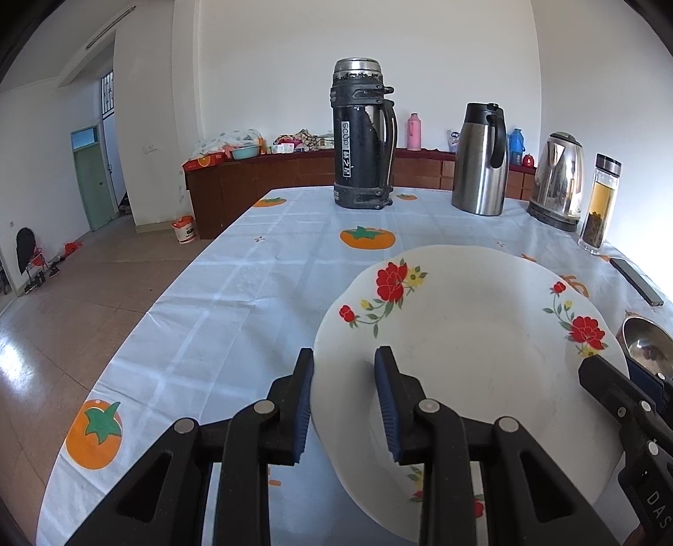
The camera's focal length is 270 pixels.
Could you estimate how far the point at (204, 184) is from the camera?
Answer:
2317 millimeters
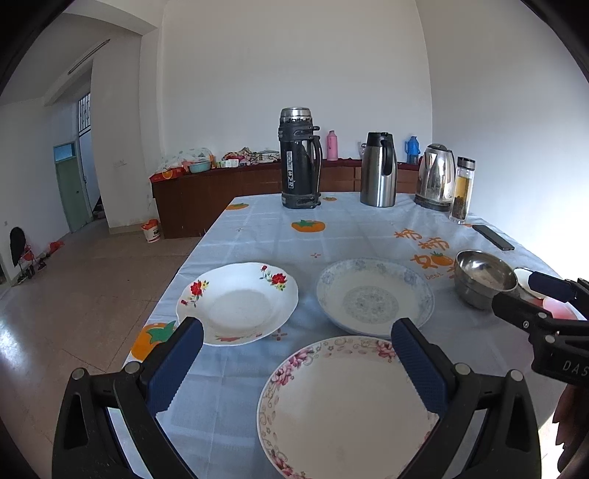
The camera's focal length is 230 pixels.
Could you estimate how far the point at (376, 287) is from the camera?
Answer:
346 millimeters
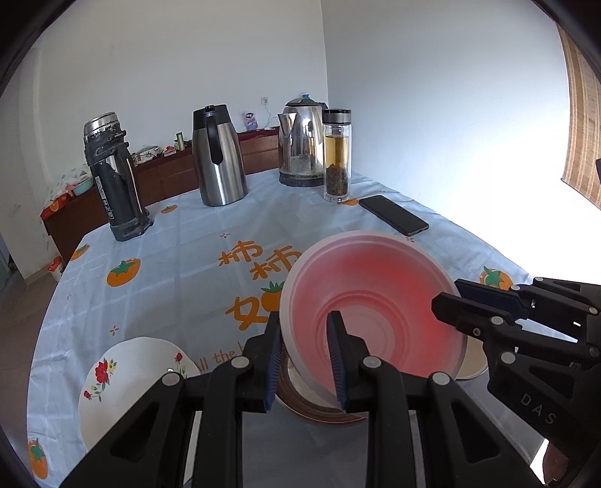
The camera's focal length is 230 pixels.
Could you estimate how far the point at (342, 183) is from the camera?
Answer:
516 millimeters
